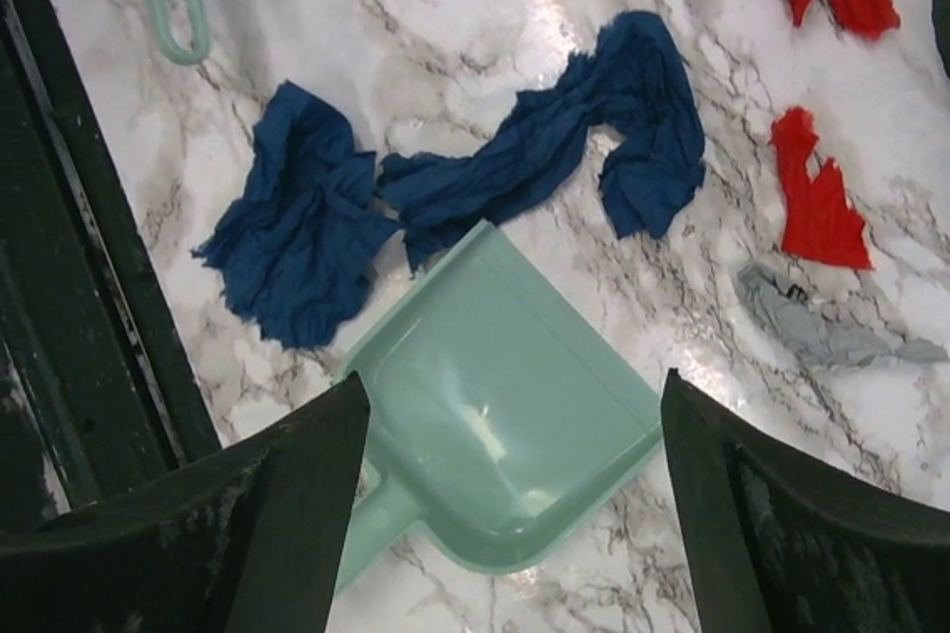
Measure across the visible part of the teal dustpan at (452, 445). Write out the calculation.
Actual size ≈ 13.6 cm
Opposite edges: (357, 346), (551, 548)
Size in pixels = √((551 − 357)² + (548 − 346)²) = 280 px
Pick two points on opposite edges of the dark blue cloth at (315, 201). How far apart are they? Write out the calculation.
Actual size ≈ 11.4 cm
Opposite edges: (257, 322), (351, 128)
Size in pixels = √((351 − 257)² + (322 − 128)²) = 216 px
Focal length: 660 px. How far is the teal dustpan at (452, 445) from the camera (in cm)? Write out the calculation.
Distance = focal length × actual size ÷ size in pixels = 660 × 13.6 ÷ 280 = 32.1 cm
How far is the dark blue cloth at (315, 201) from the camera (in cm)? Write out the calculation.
Distance = focal length × actual size ÷ size in pixels = 660 × 11.4 ÷ 216 = 34.8 cm
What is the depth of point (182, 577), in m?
0.073
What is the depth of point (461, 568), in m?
0.346
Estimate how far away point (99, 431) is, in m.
0.363
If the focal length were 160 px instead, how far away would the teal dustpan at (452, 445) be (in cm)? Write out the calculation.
Distance = focal length × actual size ÷ size in pixels = 160 × 13.6 ÷ 280 = 7.8 cm
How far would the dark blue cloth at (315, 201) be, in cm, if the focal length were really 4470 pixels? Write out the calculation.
Distance = focal length × actual size ÷ size in pixels = 4470 × 11.4 ÷ 216 = 235.9 cm
